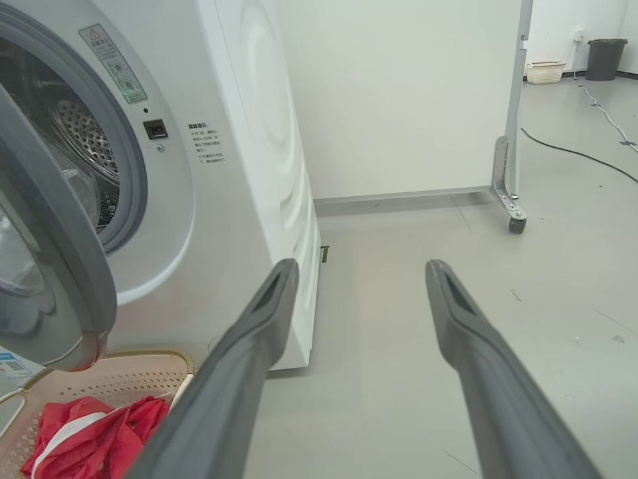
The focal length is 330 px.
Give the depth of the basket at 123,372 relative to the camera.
approx. 21.0 in
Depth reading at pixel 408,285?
approx. 29.9 in
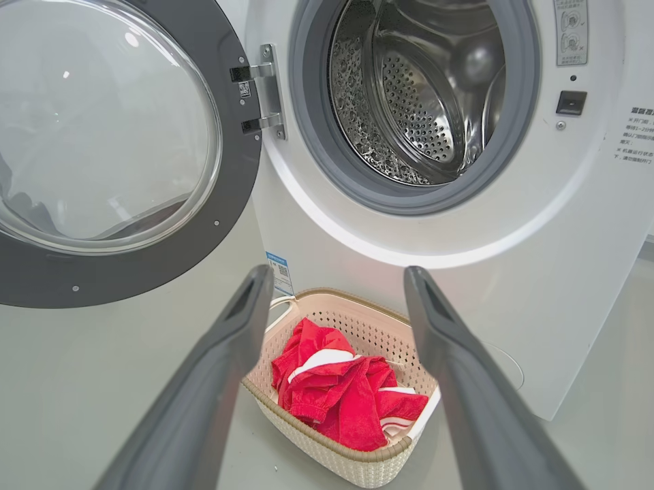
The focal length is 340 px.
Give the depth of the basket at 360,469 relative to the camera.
approx. 15.3 in
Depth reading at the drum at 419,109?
approx. 29.8 in
